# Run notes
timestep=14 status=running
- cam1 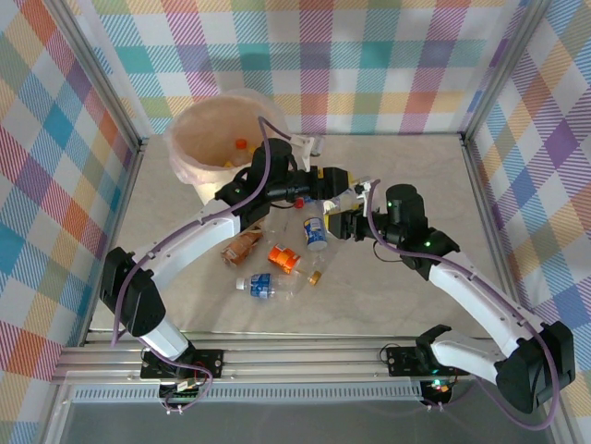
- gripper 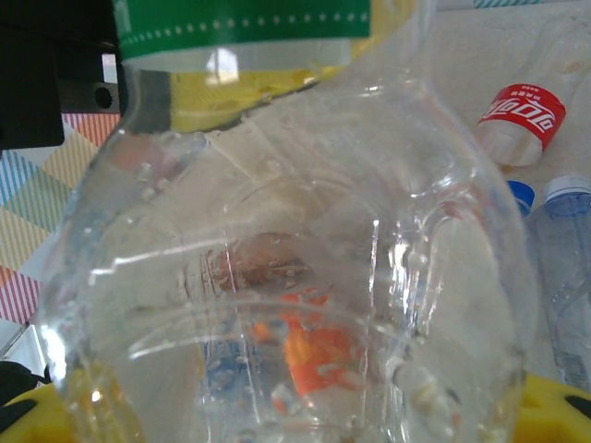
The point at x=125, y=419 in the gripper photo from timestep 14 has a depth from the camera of 6.0 cm.
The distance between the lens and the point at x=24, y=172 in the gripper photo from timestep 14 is 60.1 cm.
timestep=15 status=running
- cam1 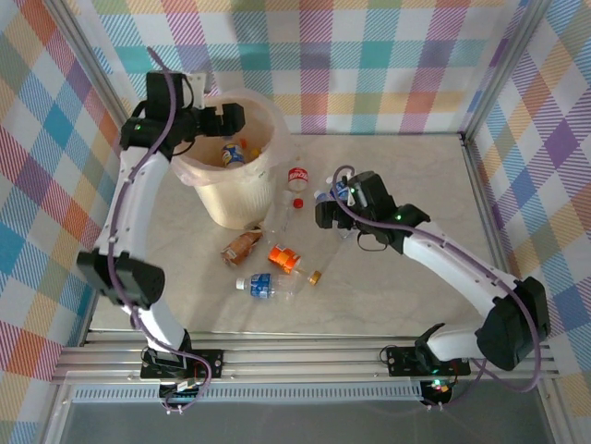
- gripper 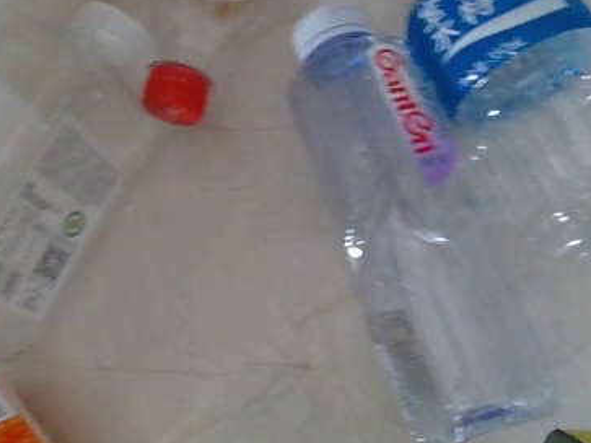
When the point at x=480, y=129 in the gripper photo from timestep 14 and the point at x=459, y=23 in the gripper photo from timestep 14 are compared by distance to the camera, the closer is the point at x=480, y=129 in the gripper photo from timestep 14.
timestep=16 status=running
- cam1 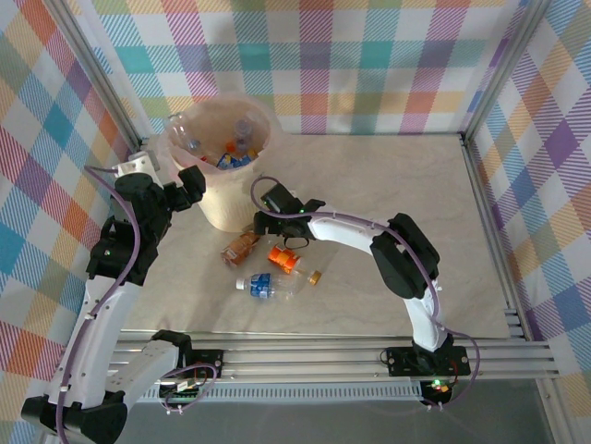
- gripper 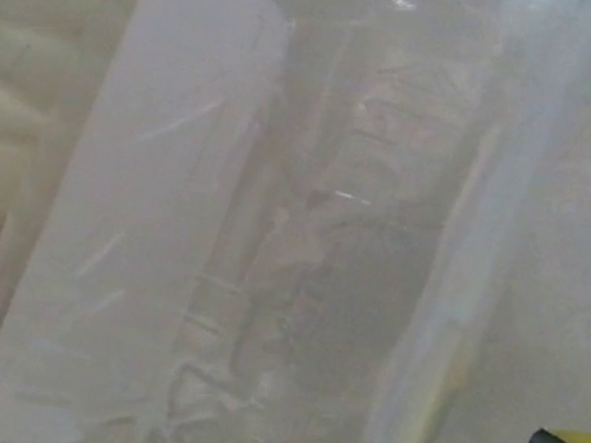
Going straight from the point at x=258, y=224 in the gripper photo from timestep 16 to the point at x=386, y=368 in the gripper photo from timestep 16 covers 4.4 cm.
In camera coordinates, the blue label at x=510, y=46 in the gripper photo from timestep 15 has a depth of 23.7 cm.
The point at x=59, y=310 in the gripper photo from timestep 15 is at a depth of 30.5 cm.
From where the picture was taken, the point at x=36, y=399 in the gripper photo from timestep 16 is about 12.1 cm away.
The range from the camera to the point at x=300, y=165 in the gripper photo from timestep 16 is 15.1 cm.
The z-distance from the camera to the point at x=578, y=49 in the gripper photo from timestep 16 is 14.1 cm.
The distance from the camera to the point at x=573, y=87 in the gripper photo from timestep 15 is 29.4 cm.
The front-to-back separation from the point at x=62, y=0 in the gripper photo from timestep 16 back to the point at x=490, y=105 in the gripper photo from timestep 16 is 5.3 cm.
